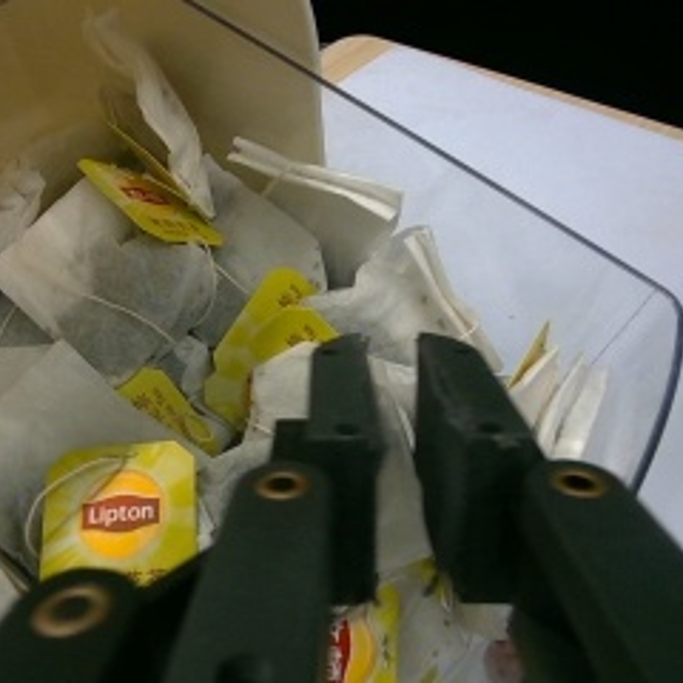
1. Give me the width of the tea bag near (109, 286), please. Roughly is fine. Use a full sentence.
The tea bag near (109, 286) is roughly 30 mm across.
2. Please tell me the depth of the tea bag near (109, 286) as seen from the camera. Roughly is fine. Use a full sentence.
The camera is separated from the tea bag near (109, 286) by 135 mm.
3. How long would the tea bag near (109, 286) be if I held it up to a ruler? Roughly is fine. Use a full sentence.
A ruler laid along the tea bag near (109, 286) would read about 43 mm.
